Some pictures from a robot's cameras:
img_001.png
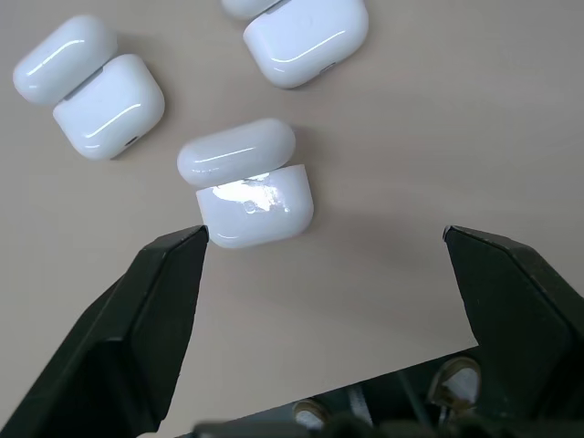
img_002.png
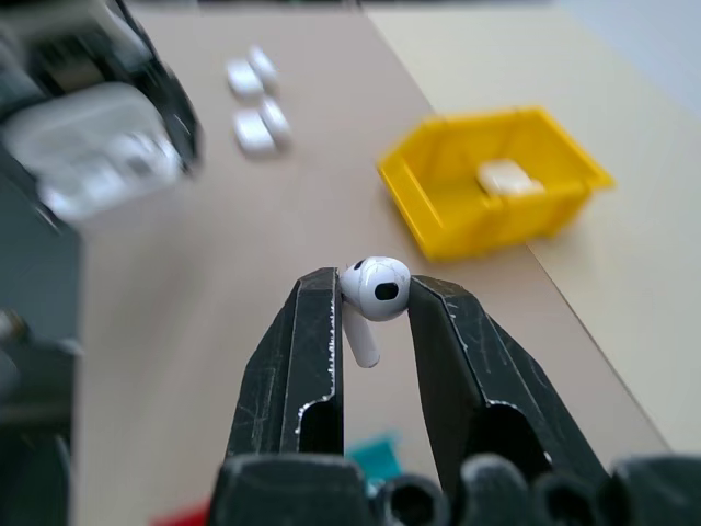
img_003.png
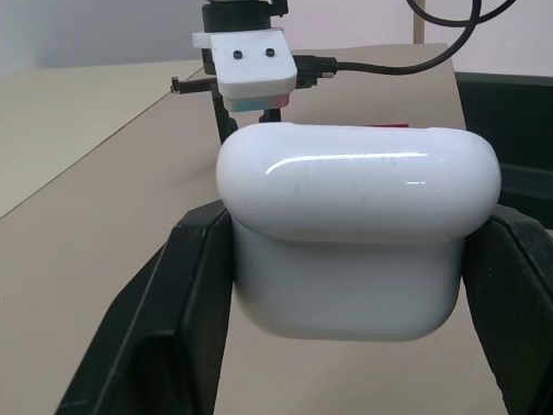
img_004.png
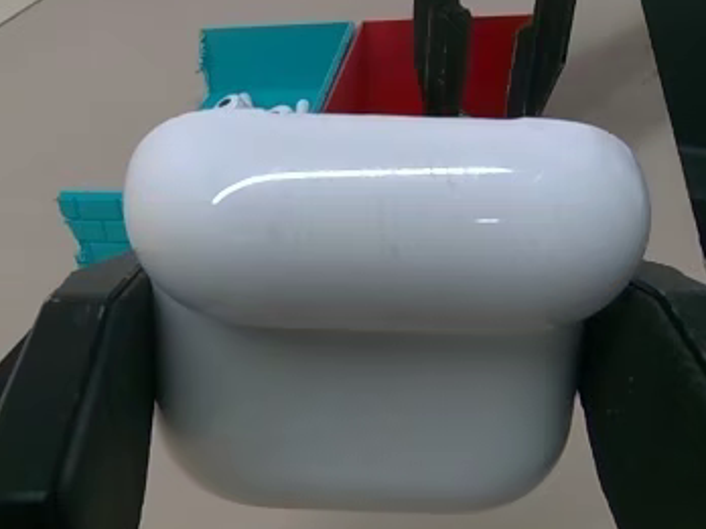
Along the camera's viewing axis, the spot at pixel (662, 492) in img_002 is 0.044 m out.
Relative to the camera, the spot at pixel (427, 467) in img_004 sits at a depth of 0.090 m.
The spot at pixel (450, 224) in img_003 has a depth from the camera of 0.073 m.
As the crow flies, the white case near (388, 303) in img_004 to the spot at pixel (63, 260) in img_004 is 0.217 m.
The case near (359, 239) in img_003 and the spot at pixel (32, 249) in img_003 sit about 0.304 m from each other.
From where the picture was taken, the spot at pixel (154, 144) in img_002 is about 0.162 m away.
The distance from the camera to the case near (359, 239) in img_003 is 0.078 m.
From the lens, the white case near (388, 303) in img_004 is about 0.075 m away.
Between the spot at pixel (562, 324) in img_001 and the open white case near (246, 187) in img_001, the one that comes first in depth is the spot at pixel (562, 324) in img_001.
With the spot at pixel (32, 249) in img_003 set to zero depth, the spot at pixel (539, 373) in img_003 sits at -0.254 m.
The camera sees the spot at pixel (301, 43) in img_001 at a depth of 0.139 m.
